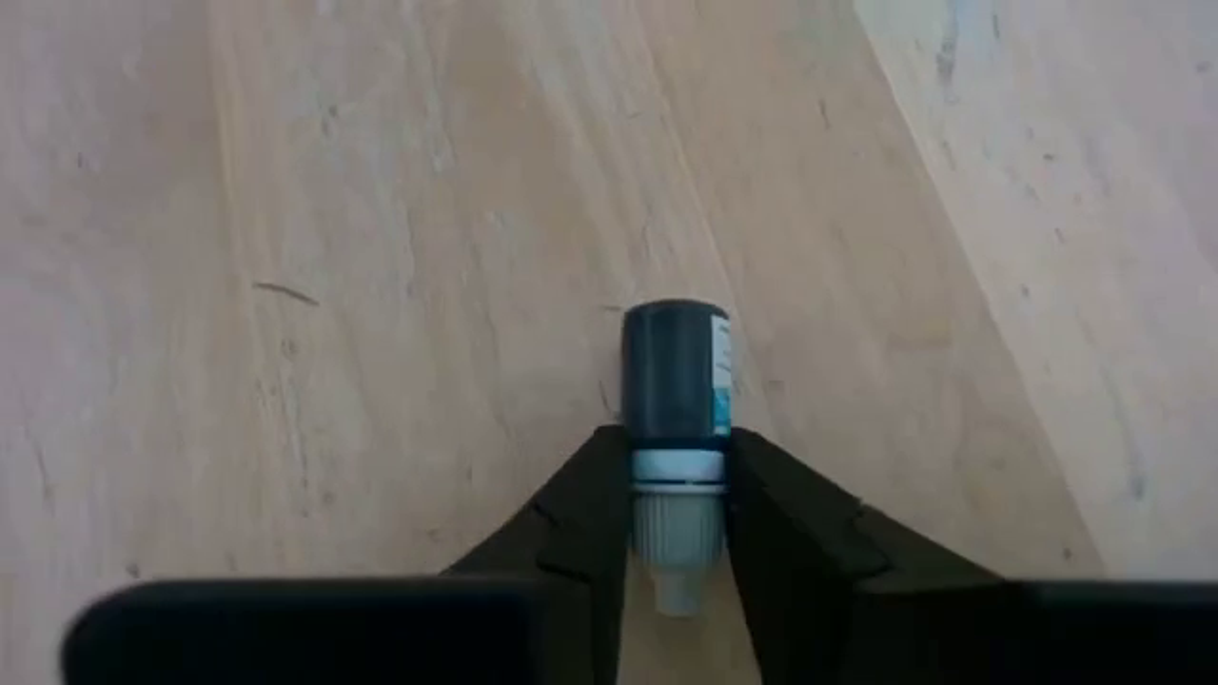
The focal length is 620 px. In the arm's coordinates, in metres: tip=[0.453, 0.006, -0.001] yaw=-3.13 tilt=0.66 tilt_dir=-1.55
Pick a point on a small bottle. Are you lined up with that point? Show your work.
Small bottle: pixel (674, 411)
Spot straight below the gripper: (671, 450)
Error right in the picture ≈ -0.001 m
Error up in the picture ≈ 0.003 m
Picture right, in the arm's axes = (cos(yaw), sin(yaw)) = (cos(-3.13), sin(-3.13)) = (-1.000, -0.012)
Picture up, in the arm's axes = (-sin(yaw), cos(yaw)) = (0.012, -1.000)
Move = error right · picture right + error up · picture up = -0.001 · (-1.000, -0.012) + 0.003 · (0.012, -1.000) = (0.001, -0.003) m
New position = tip + move = (0.453, 0.006) + (0.001, -0.003) = (0.454, 0.003) m
Length of the move = √(0.001² + (-0.003)²) = 0.003 m
Lined up (within 0.02 m)? 0.003 < 0.02, so yes
